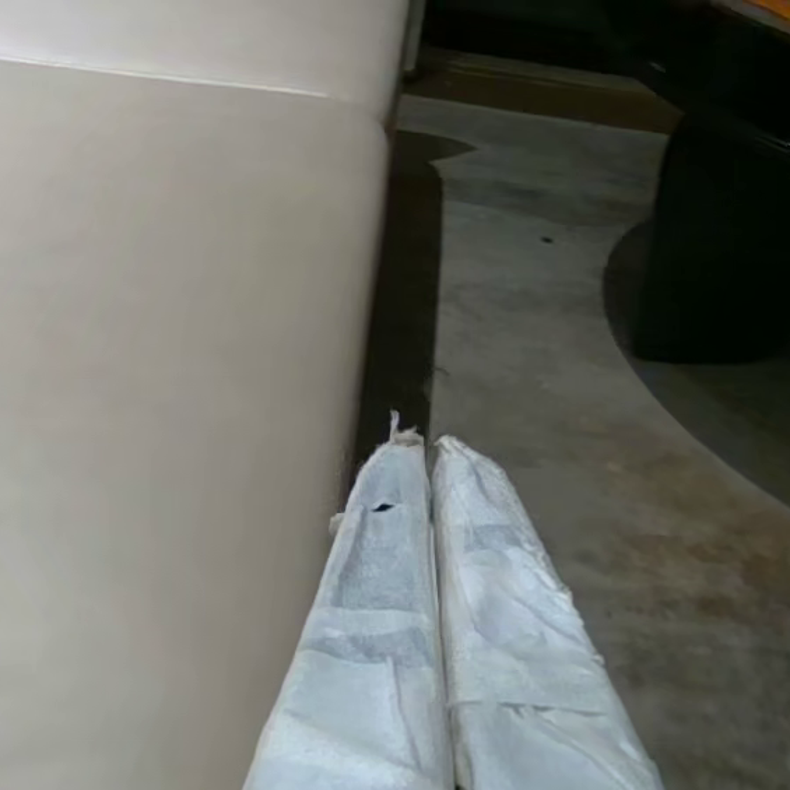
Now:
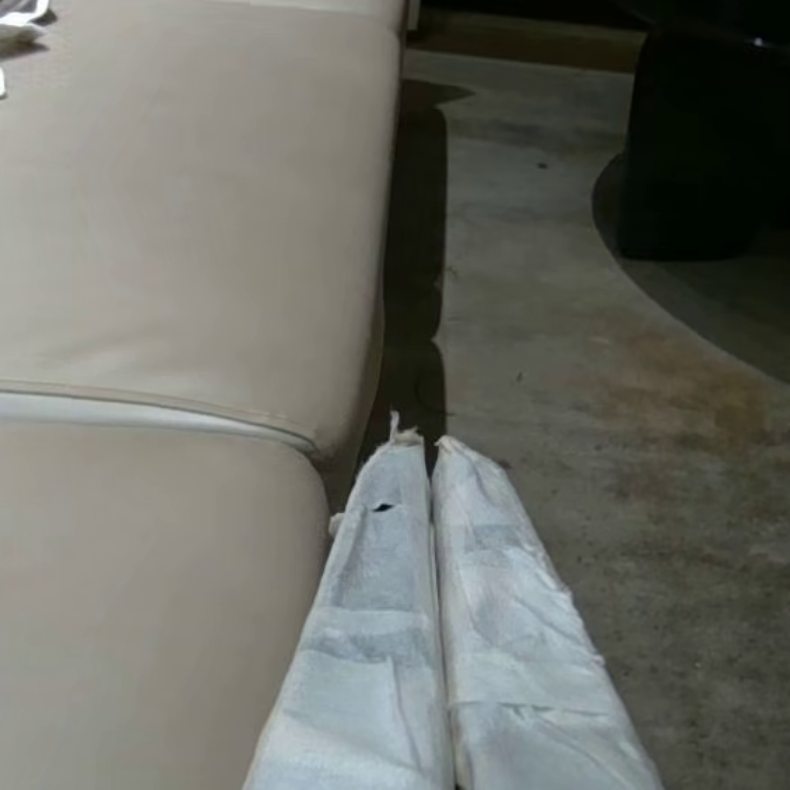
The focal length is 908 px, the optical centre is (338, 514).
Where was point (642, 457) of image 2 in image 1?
[659, 628]
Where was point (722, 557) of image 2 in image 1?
[754, 771]
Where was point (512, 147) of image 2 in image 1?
[515, 216]
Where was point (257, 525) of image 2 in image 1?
out of view
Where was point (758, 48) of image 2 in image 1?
out of view
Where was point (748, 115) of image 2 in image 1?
out of view
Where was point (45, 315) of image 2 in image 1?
out of view
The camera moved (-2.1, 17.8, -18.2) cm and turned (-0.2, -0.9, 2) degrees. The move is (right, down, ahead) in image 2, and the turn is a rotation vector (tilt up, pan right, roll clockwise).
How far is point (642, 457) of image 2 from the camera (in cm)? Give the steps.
Same point in image 1: (659, 628)
Lens distortion: small
Corrected for the turn = (659, 628) rotated by (0.2, 0.9, -2) degrees = (679, 614)
Shift in y = 614 - 457 = 157 px
Pixels from centre = 614 - 514 = 100 px
Depth = (focal length * move down - pixels from centre * move ahead) / shift = (908 * 17.8 - 100 * (-18.2)) / 157 = (16162.4 - (-1820)) / 157 = 17982.4 / 157 = 114.5 cm
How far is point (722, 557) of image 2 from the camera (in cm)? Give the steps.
Same point in image 1: (754, 771)
Lens distortion: small
Corrected for the turn = (754, 771) rotated by (0.2, 0.9, -2) degrees = (780, 754)
Shift in y = 754 - 557 = 197 px
Pixels from centre = 754 - 514 = 240 px
Depth = (focal length * move down - pixels from centre * move ahead) / shift = (908 * 17.8 - 240 * (-18.2)) / 197 = (16162.4 - (-4368)) / 197 = 20530.4 / 197 = 104.2 cm
